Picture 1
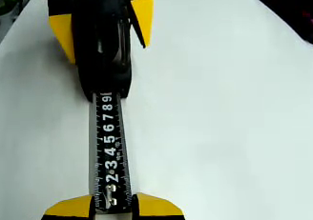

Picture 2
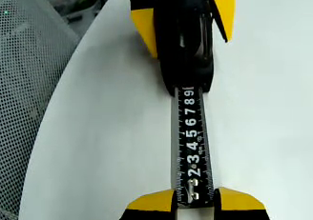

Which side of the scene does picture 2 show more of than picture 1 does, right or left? left
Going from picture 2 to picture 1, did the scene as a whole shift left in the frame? yes
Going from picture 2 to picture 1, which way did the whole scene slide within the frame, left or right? left
